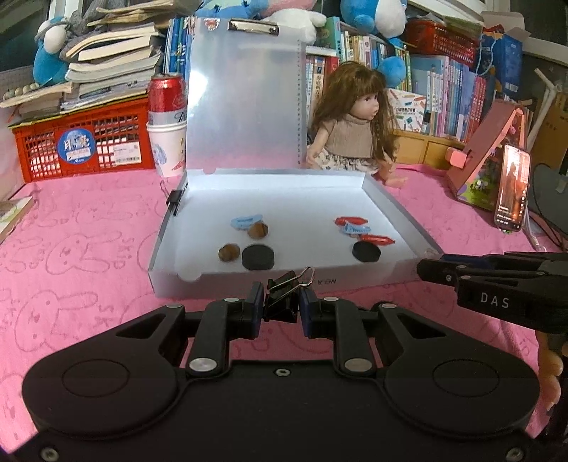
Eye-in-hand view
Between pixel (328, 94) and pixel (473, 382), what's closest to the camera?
The nearer one is pixel (473, 382).
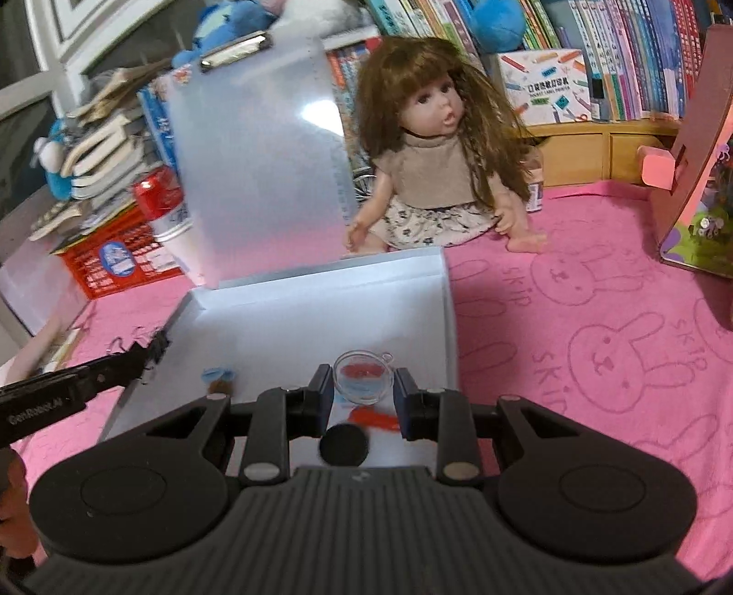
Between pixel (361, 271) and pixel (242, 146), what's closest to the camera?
The nearer one is pixel (361, 271).
